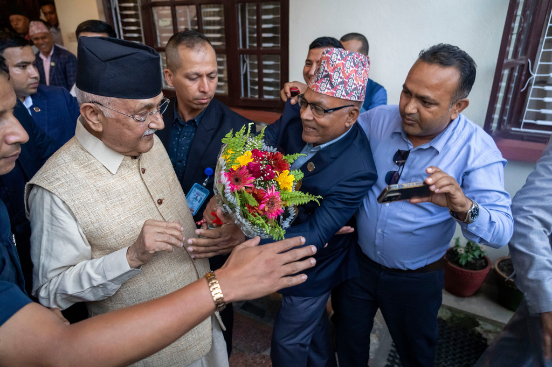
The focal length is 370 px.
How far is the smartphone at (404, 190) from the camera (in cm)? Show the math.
Edges: (376, 199), (431, 191)
Actual size across the line of sight ≈ 14.2 cm
Size in the image = √((431 - 376)² + (199 - 191)²) = 56 px
Depth = focal length × actual size / size in the image = 370 × 14.2 / 56 = 93.8 cm
